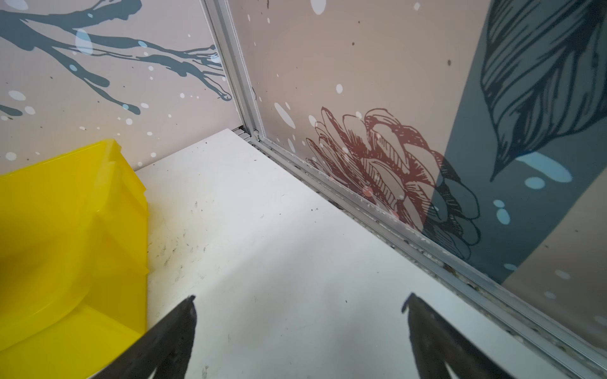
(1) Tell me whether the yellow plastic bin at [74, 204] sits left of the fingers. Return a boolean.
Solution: true
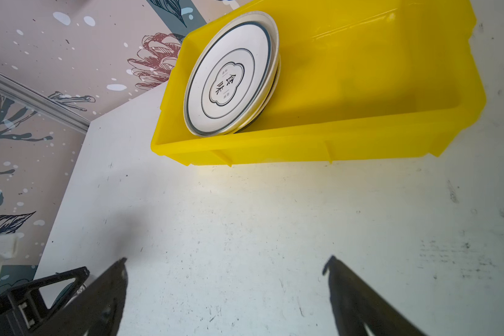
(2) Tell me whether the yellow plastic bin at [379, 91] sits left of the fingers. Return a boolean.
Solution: false
